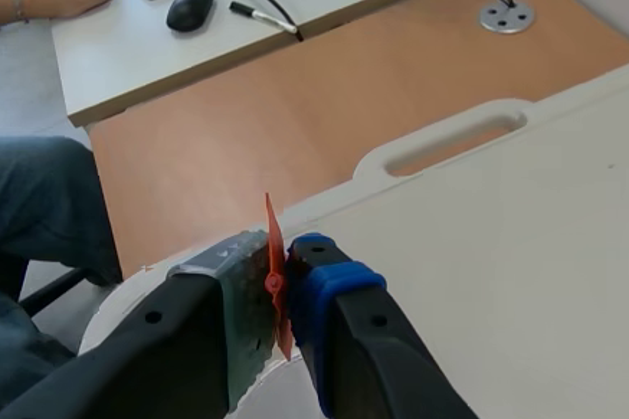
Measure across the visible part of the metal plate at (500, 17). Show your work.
Actual span: about 7.4 cm
Opposite edges: (480, 16), (534, 16)
Apparent span = 534 - 480 = 54 px
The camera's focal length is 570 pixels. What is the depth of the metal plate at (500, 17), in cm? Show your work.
Depth = focal length * actual span / apparent span = 570 * 7.4 / 54 = 78.1 cm
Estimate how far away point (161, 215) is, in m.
0.67
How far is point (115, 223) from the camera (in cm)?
67.5
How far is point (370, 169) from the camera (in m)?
0.37
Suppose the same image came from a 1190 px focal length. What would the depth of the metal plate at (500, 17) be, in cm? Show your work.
Depth = focal length * actual span / apparent span = 1190 * 7.4 / 54 = 163.1 cm
